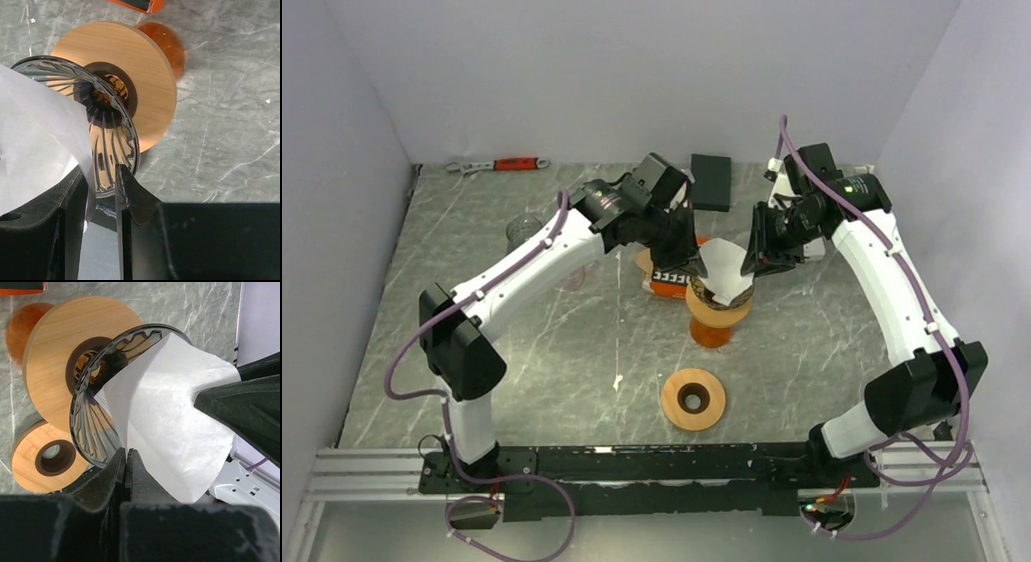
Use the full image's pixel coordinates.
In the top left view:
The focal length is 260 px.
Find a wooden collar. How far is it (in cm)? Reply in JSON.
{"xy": [149, 71], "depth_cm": 19.8}
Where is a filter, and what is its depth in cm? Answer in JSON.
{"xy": [15, 131], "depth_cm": 15.8}
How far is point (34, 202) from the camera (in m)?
0.088
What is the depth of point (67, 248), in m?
0.087
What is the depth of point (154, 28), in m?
0.310
